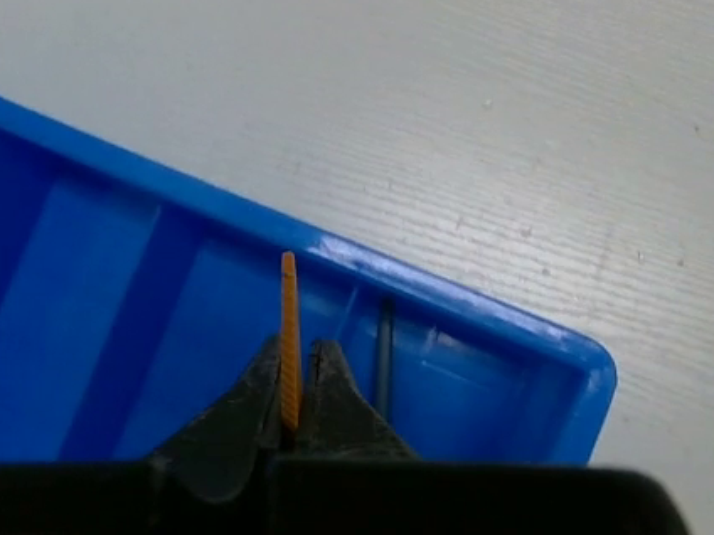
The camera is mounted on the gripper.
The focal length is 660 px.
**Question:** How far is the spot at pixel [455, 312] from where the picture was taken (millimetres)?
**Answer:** 219 millimeters.

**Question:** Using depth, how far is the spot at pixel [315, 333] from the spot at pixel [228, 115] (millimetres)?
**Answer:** 114 millimeters.

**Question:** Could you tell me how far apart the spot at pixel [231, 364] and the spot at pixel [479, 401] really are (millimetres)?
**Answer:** 113 millimeters.

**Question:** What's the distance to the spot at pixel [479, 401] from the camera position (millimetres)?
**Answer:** 295 millimeters.

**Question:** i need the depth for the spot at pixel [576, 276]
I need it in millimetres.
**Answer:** 299 millimeters.

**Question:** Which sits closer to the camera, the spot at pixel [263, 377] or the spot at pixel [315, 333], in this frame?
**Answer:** The spot at pixel [263, 377].

